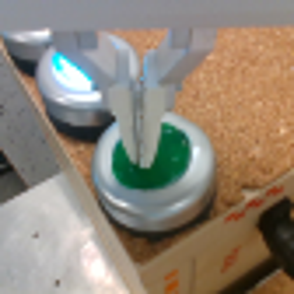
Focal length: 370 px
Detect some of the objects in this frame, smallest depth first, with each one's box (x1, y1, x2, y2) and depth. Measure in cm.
- silver round push light: [91, 112, 217, 234], 18.4 cm
- silver round push light: [35, 35, 140, 140], 22.0 cm
- black plastic part: [49, 116, 105, 144], 24.1 cm
- silver round push light: [4, 28, 52, 63], 26.4 cm
- black plastic part: [259, 200, 294, 276], 26.4 cm
- wooden box: [0, 56, 294, 294], 27.6 cm
- metal plate: [0, 175, 130, 294], 66.4 cm
- metal plate: [0, 52, 60, 186], 133.5 cm

